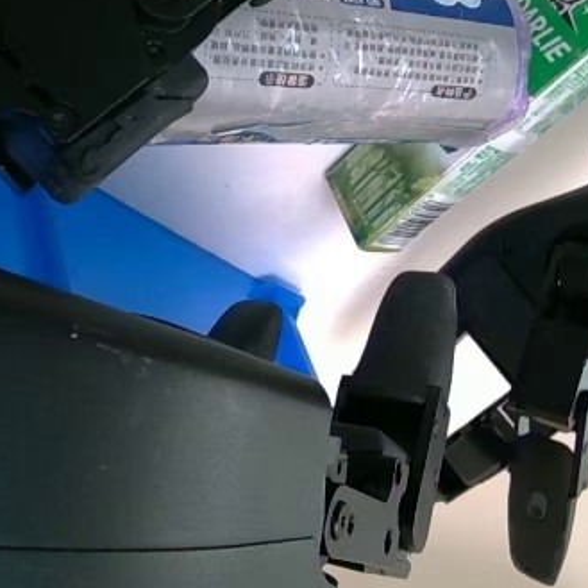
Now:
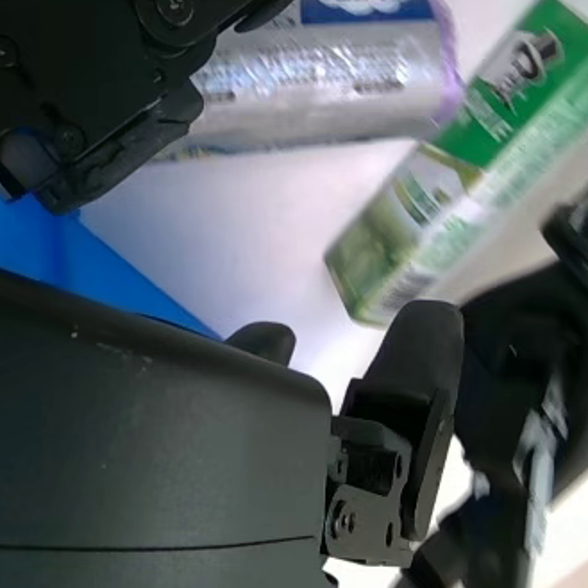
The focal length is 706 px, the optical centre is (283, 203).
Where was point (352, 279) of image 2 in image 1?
[361, 205]
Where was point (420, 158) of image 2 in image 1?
hidden
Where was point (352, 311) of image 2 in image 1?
[361, 241]
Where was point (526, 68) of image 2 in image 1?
out of view
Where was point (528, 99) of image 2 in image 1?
out of view
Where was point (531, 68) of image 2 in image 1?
out of view
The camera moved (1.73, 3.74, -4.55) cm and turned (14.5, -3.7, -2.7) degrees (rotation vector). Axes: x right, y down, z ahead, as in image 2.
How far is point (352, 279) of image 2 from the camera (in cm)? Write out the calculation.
Same point in image 1: (361, 205)
Lens distortion: small
With the camera's turn undone = (361, 205) rotated by (-14.5, 3.7, 2.7) degrees = (407, 394)
Parallax in y = 394 − 279 = 115 px
Pixels from centre = 394 − 203 = 191 px
Depth = (focal length × move down − pixels from centre × move ahead) ÷ parallax = (706 × 3.74 − 191 × (-4.55)) ÷ 115 = (2640.44 − (-869.05)) ÷ 115 = 3509.49 ÷ 115 = 30.5 cm
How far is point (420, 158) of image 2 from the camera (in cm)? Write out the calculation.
Same point in image 1: hidden, so can't triangulate
Depth by eye ≈ 26.7 cm
